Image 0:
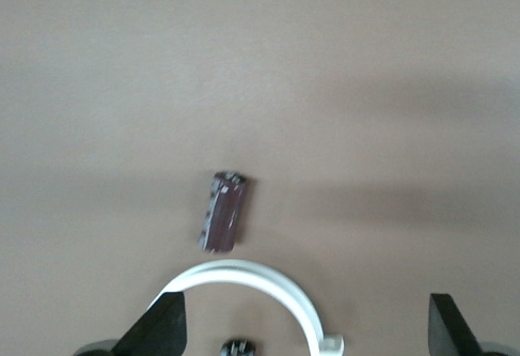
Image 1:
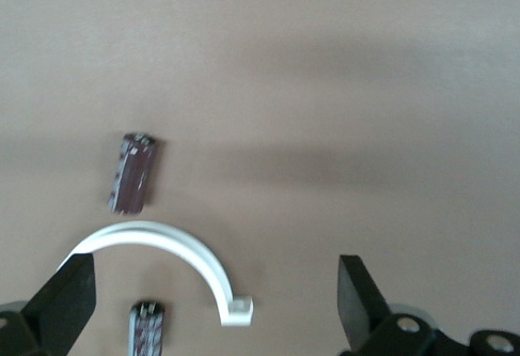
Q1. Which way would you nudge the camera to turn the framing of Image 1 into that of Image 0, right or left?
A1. left

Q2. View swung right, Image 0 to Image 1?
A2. yes

